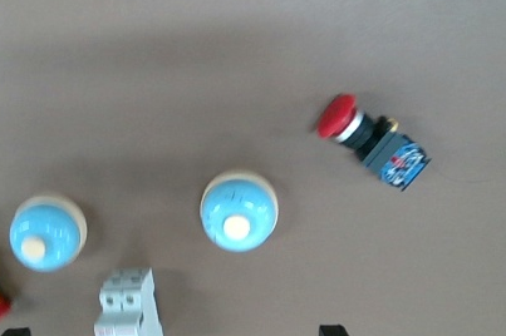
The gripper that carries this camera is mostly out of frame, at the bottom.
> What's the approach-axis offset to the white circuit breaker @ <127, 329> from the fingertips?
21 cm
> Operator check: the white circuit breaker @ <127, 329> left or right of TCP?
Left
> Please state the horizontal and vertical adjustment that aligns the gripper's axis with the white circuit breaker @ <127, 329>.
Left 5 cm / down 10 cm
